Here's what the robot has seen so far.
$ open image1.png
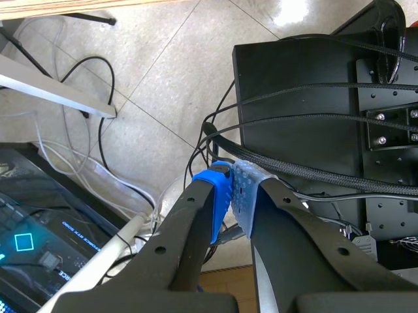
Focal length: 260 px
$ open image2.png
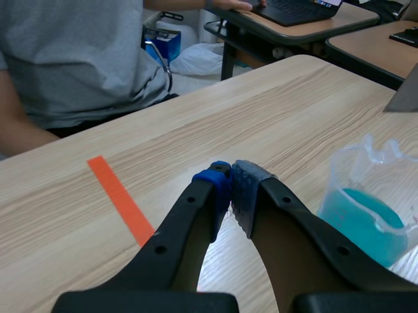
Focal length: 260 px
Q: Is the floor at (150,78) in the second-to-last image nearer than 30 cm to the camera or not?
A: No
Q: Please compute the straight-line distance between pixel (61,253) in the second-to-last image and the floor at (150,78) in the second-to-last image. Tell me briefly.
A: The distance is about 56.2 cm.
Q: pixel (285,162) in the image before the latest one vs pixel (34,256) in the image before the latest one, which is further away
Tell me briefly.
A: Looks like pixel (34,256) in the image before the latest one.
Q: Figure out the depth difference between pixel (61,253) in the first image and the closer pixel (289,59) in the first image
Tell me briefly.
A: Just about 33.0 cm.
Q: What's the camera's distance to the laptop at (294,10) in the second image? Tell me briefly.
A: The depth is 83.1 cm.
